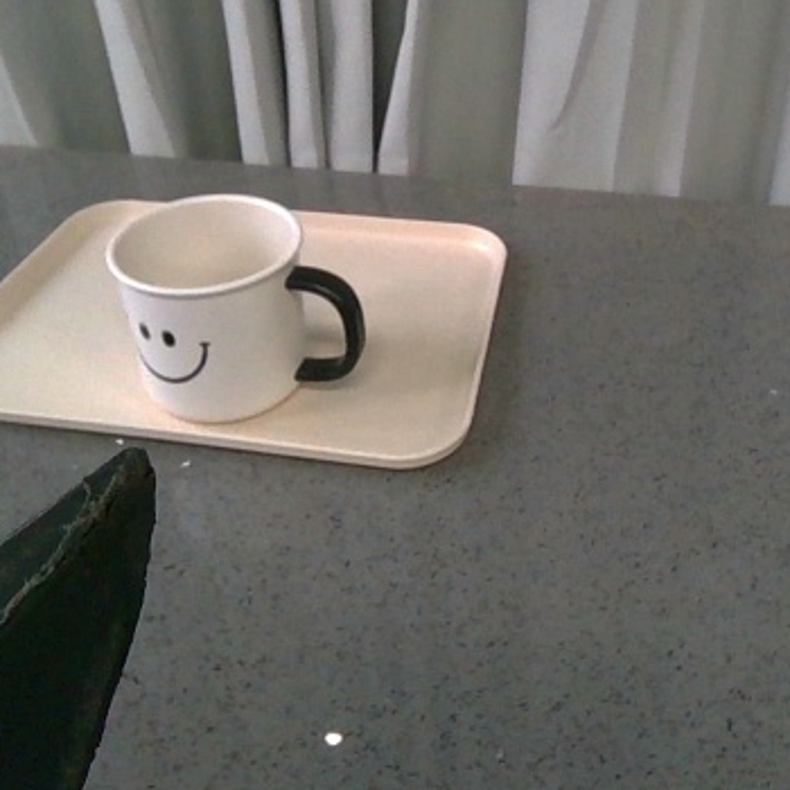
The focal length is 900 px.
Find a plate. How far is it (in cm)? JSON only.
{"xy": [407, 337], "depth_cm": 52.3}
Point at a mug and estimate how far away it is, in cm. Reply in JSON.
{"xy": [206, 305], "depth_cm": 41.0}
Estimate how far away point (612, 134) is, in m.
0.644
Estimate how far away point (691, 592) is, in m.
0.373
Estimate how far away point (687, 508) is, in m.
0.412
